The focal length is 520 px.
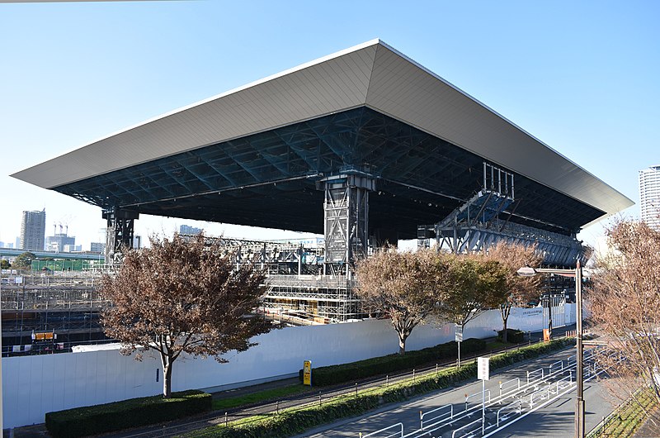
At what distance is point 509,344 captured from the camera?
4666 centimetres

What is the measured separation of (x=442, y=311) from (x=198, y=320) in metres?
17.9

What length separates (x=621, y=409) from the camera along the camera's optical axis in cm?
2342

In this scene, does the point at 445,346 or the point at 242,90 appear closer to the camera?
the point at 445,346

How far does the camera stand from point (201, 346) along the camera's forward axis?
70.5 ft

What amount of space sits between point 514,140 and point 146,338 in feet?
171

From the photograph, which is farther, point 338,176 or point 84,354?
point 338,176

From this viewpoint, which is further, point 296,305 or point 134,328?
point 296,305

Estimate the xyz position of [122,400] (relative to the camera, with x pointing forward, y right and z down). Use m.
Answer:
(22.17, -8.84, 7.72)

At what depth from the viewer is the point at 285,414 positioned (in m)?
20.6

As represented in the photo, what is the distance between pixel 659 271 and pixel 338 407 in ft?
44.5

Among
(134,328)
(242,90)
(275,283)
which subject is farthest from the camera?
(275,283)

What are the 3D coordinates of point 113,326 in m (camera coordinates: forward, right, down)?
(21.39, -8.91, 4.39)

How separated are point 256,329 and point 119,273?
6545mm

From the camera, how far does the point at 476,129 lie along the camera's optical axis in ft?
180

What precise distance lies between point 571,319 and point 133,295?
6630 centimetres

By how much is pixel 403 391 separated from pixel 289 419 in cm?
797

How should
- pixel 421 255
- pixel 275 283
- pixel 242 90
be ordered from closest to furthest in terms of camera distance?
pixel 421 255 → pixel 242 90 → pixel 275 283

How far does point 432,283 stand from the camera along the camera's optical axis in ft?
108

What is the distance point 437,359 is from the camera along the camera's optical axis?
3650cm

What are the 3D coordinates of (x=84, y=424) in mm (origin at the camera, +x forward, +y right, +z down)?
(18688, -8818, 7365)

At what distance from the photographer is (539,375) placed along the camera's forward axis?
107 feet

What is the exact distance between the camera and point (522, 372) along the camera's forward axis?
112 feet
